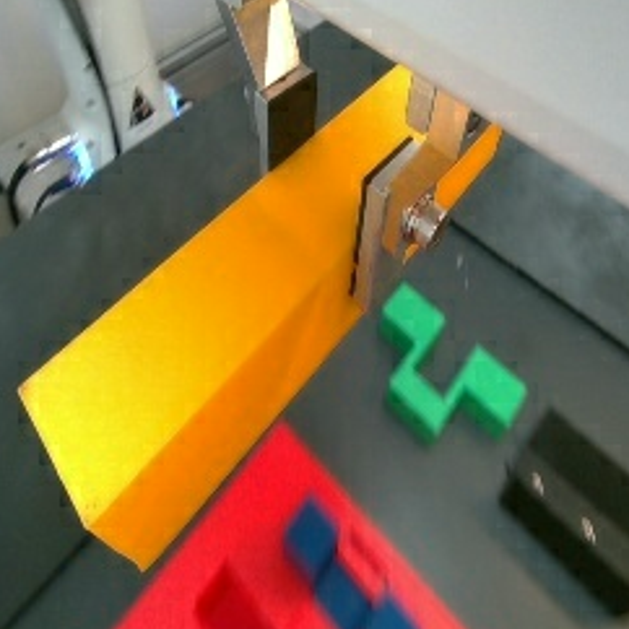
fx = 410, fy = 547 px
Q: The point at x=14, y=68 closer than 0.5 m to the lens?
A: nope
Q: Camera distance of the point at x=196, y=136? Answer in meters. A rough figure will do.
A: 0.43 m
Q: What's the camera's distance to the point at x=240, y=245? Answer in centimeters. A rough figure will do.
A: 13 cm
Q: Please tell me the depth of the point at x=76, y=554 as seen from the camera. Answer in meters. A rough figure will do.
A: 0.37 m
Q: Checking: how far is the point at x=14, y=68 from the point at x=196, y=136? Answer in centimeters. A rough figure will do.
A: 53 cm
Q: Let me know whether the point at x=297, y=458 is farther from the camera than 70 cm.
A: nope
